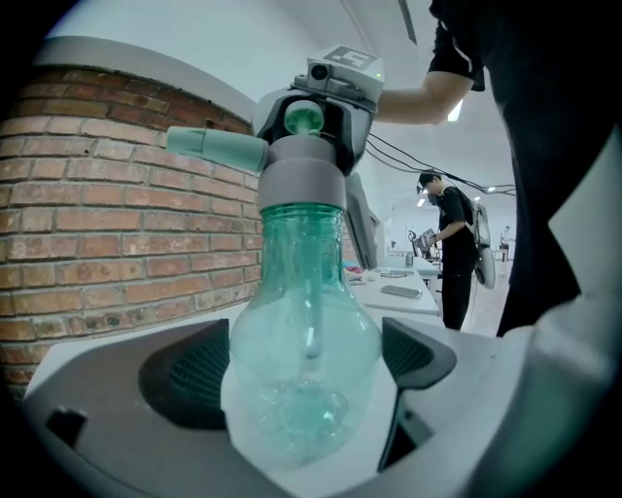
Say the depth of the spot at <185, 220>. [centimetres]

32.6 centimetres

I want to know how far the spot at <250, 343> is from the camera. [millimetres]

61 millimetres

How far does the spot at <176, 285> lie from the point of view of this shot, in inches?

11.9 inches

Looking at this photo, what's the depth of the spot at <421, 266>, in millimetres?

1192 millimetres

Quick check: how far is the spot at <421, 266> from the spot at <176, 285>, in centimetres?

166.5 centimetres

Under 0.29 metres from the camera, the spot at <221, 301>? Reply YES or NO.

NO

